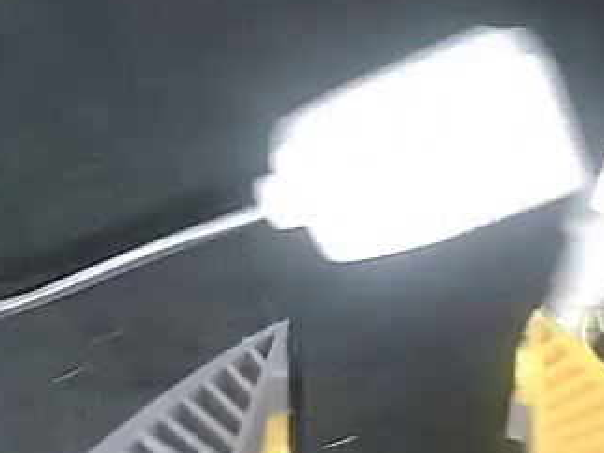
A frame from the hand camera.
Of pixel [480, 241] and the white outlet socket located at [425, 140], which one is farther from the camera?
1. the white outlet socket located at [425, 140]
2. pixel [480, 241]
2. pixel [480, 241]
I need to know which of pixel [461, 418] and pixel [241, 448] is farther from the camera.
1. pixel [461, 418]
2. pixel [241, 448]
1. pixel [461, 418]
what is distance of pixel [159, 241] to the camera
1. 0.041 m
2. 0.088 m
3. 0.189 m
3. 0.189 m
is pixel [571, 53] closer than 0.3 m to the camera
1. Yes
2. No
1. Yes
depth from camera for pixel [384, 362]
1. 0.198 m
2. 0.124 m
1. 0.198 m
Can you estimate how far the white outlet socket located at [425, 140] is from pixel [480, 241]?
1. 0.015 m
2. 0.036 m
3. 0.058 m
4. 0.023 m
2. 0.036 m
